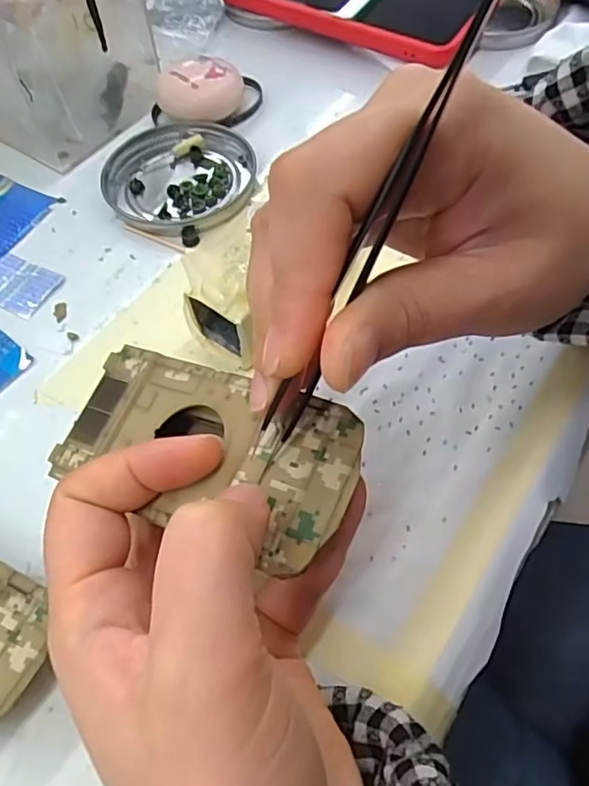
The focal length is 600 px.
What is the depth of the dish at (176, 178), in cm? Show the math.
Opposite edges: (99, 179), (256, 179)
Real span ~ 8.3 cm
Span in the image = 256 - 99 = 157 px
Distance from the camera = focal length * real span / span in the image = 600 * 8.3 / 157 = 31.7 cm
